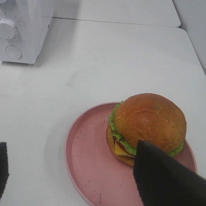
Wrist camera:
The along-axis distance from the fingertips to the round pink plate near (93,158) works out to 22 cm.
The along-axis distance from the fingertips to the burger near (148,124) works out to 18 cm.
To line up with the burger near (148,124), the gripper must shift right.
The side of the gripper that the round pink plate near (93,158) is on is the right.
